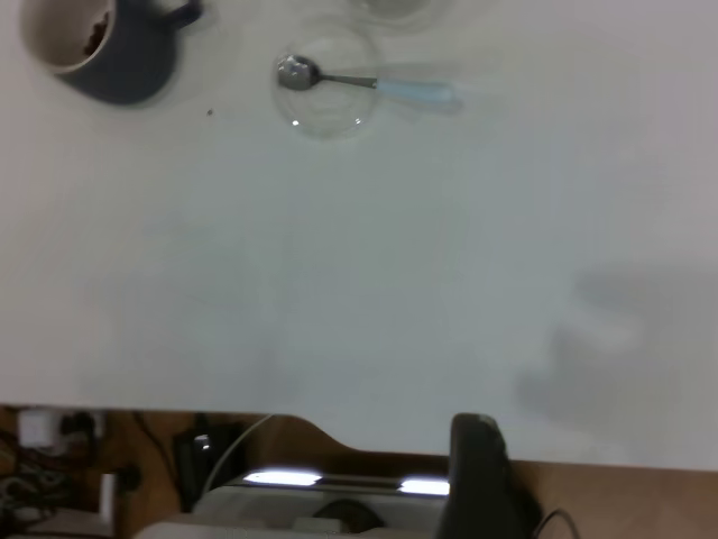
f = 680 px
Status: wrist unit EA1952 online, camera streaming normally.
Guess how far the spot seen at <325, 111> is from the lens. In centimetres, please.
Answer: 52.1 cm
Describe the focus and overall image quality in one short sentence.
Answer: The image is somewhat soft and grainy, with dull, muted lighting.
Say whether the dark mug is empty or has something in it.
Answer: Has small dark pieces inside
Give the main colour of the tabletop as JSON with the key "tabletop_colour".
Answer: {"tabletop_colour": "white"}
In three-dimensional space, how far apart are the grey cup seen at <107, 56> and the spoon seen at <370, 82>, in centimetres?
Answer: 18.6 cm
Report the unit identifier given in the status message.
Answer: EA1952
